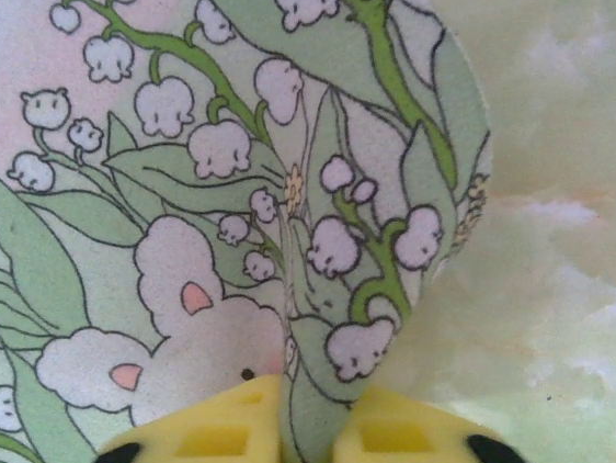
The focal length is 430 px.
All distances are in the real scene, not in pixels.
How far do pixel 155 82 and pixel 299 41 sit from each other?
0.03 meters

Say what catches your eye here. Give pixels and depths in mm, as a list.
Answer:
- floral coaster (217, 181): 86 mm

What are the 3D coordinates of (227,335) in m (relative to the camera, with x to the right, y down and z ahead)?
(-0.017, 0.022, 0.091)

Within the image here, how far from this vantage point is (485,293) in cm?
9.0

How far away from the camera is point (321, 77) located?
6.9 centimetres

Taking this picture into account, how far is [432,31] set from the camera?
0.06 metres

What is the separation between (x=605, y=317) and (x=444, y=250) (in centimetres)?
5.1

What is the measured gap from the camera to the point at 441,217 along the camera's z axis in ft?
0.21

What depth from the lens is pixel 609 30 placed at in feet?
0.26

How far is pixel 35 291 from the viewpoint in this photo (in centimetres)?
8.9

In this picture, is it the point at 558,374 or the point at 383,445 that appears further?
the point at 558,374

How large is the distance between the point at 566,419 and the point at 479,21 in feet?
0.28

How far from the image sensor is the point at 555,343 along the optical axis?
91mm

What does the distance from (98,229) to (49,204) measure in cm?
1.1

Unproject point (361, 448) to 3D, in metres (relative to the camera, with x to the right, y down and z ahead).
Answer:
(0.008, 0.031, 0.062)

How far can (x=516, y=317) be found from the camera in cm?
9.0
